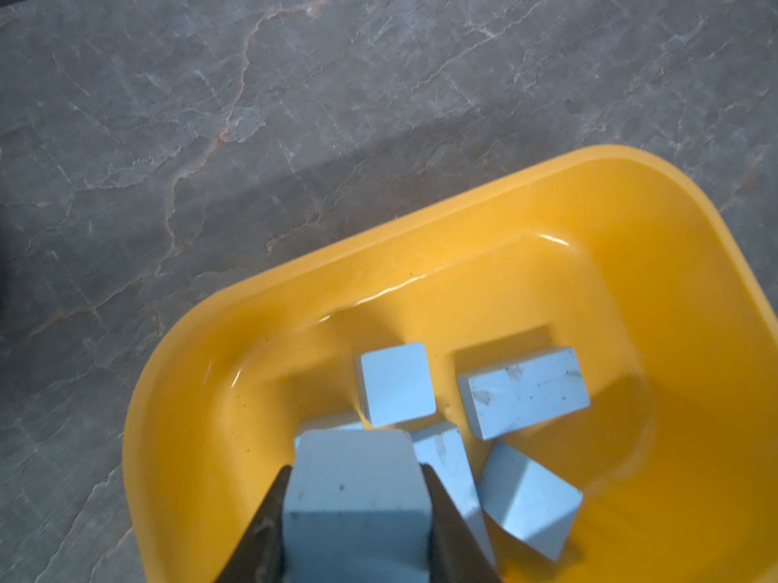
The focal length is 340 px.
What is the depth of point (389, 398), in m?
0.149
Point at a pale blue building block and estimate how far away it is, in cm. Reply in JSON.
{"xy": [529, 392], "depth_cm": 17.1}
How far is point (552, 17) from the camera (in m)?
0.235
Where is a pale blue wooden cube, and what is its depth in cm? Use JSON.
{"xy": [396, 396], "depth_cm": 14.9}
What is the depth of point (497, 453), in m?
0.173
